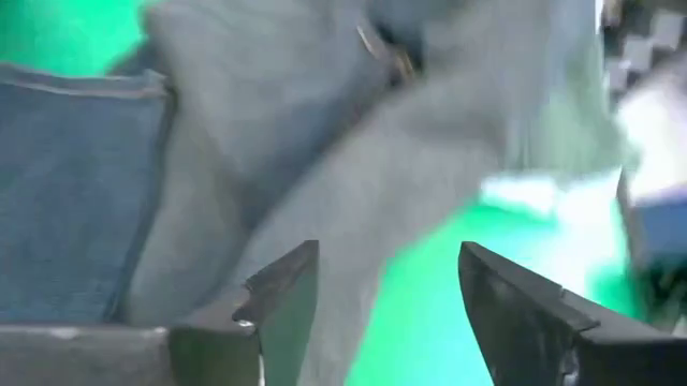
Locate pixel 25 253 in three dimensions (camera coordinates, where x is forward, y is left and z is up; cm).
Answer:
(21.9, 20.5, -3.6)

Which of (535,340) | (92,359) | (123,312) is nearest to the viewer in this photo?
(92,359)

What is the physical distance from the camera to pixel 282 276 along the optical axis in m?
0.079

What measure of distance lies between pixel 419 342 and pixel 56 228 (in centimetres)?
26.0

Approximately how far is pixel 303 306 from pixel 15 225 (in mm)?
246

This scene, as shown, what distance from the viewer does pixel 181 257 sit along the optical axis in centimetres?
23.8

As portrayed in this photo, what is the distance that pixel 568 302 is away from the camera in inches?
2.59

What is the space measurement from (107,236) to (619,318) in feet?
0.879

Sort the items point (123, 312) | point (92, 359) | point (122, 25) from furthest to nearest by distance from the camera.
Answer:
point (122, 25) → point (123, 312) → point (92, 359)

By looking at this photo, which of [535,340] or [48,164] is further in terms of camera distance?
[48,164]

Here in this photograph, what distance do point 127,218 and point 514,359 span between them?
247mm

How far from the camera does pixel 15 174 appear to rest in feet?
0.760

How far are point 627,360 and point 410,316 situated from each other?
22.4 cm

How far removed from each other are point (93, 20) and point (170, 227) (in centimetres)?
24.2

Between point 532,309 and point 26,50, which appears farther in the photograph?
point 26,50

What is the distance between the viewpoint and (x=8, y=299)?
21.0 centimetres

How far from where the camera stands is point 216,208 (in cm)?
24.5

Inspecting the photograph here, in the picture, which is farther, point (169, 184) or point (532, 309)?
point (169, 184)

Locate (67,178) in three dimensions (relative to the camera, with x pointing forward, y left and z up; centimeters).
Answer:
(23.5, 19.1, 1.2)

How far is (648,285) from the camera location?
0.939 ft

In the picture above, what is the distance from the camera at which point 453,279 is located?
276 mm

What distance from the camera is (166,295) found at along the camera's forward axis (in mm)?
230

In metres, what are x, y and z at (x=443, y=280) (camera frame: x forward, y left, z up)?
(0.274, -0.077, -0.066)
